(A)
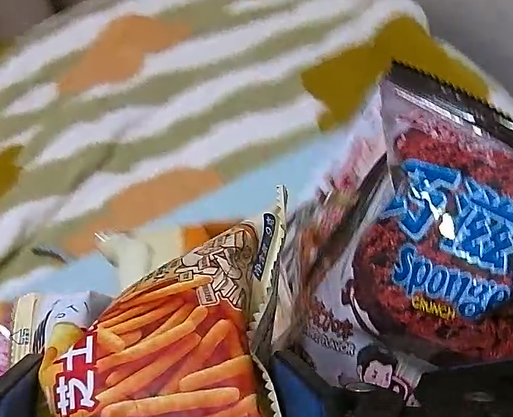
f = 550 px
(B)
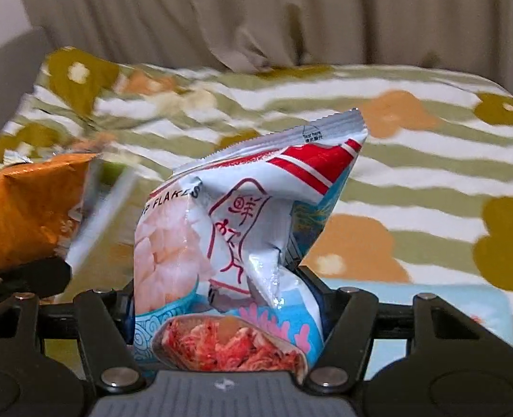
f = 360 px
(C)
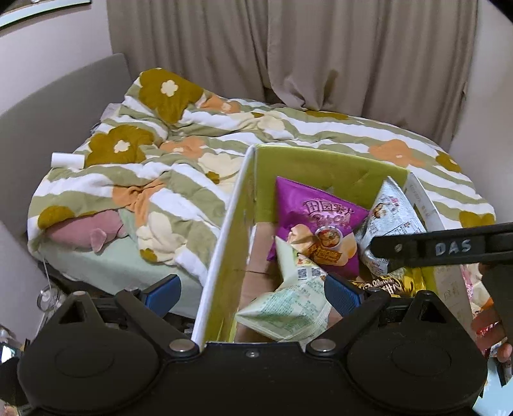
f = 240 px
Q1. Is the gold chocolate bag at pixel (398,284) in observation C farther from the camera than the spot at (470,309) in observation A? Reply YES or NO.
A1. YES

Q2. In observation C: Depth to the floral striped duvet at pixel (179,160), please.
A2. Around 27.8 in

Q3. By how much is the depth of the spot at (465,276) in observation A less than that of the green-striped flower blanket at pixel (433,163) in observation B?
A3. 22.6 in

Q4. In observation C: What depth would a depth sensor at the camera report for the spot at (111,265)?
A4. Around 22.3 in

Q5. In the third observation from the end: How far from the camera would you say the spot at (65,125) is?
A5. Around 32.5 in

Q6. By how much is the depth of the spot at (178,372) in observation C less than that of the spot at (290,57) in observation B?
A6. 45.5 in

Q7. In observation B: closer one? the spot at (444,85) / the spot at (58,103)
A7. The spot at (444,85)

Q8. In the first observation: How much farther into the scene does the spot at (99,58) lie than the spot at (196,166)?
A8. Around 9.2 in

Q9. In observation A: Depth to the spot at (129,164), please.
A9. Around 29.9 in

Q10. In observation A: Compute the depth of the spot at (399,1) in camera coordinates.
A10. Around 33.7 in

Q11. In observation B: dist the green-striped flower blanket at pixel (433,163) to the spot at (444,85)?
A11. Around 14.8 in

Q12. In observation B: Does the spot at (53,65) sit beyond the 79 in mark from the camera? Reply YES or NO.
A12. NO

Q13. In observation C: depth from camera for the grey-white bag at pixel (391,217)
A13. Around 10.0 in

